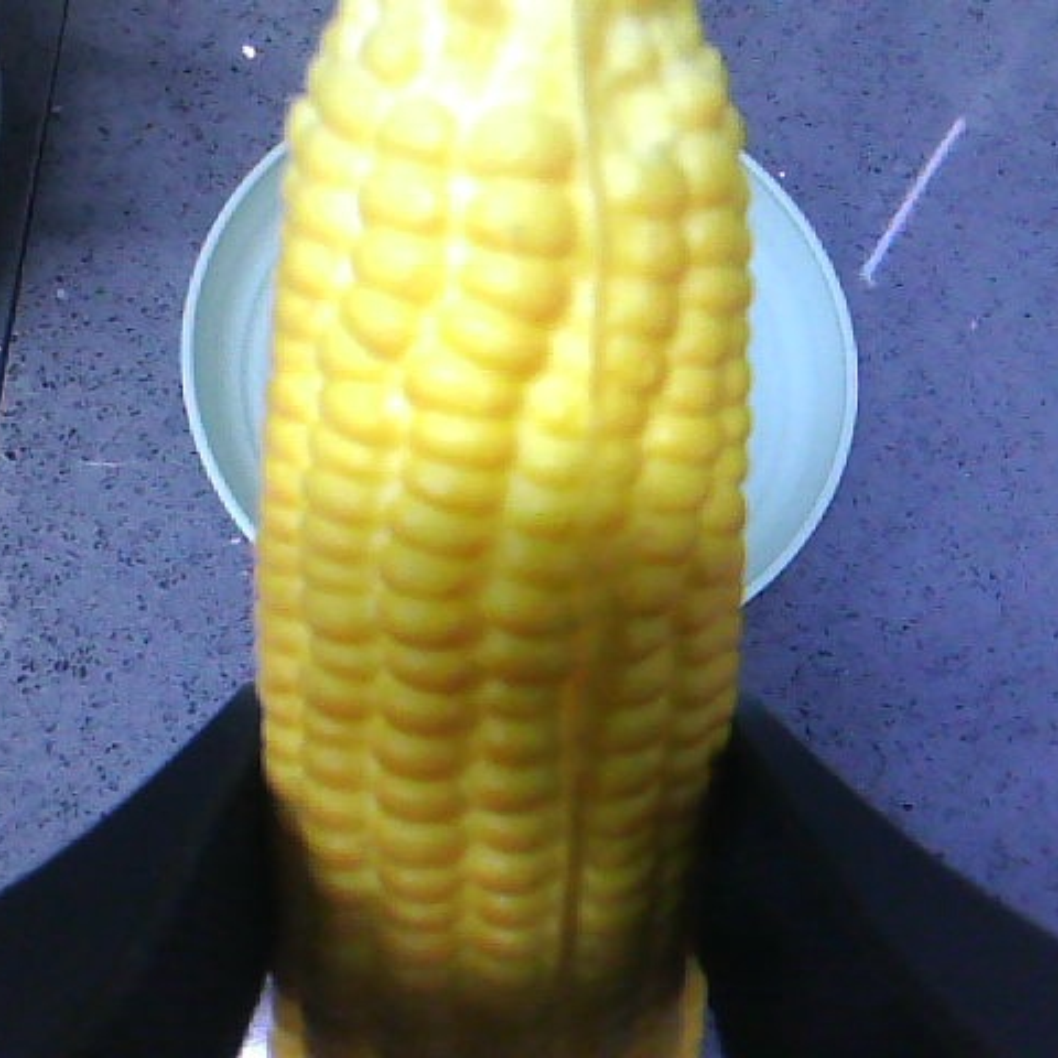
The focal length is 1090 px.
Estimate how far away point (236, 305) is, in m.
0.325
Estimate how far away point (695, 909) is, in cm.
10.8
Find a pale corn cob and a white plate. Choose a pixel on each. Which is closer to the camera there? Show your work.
Pale corn cob: pixel (503, 516), depth ≈ 8.3 cm
White plate: pixel (801, 331), depth ≈ 33.9 cm
Compare the depths: 8.3 < 33.9
Closer to the camera: pale corn cob
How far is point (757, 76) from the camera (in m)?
0.392
